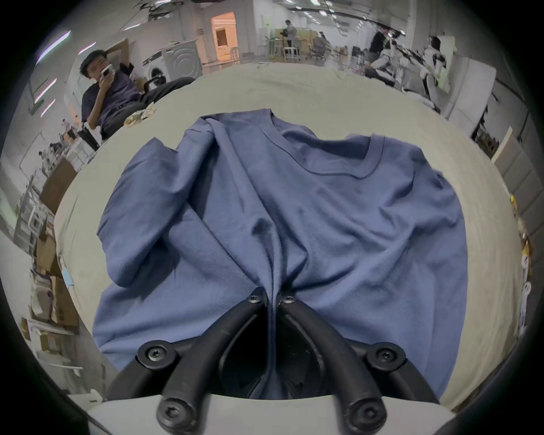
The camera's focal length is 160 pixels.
**Question:** How far is the spot at column 226, row 107 away from the spot at column 244, row 84? Measure in cm. Return JSON.
**Answer:** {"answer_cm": 21.4}

**Question:** Are the camera and the spot at column 226, row 107 separated by more than 60 centimeters? Return JSON.
**Answer:** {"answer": false}

**Question:** At what distance from the camera does the spot at column 196, row 109 appear? Measure in cm. Return JSON.
**Answer:** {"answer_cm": 31.6}

**Question:** Is the spot at column 325, row 103 more in the foreground than the spot at column 244, row 84? Return JSON.
**Answer:** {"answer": true}

**Question:** Order the spot at column 187, row 110 and the spot at column 261, row 225 by distance to the camera: which is closest? Return JSON.
**Answer:** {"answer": "spot at column 261, row 225"}

**Question:** Depth of the spot at column 270, row 83 from the viewer? Measure in cm. Return JSON.
**Answer:** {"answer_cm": 40.2}

**Question:** Let me check the distance from the spot at column 261, row 225 to the spot at column 270, row 83. Measure in cm. Return JSON.
**Answer:** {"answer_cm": 51.6}

**Question:** What is the direct line distance between the spot at column 187, row 110 and the spot at column 196, row 109? Measure in cm. Return JSON.
**Answer:** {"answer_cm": 3.0}

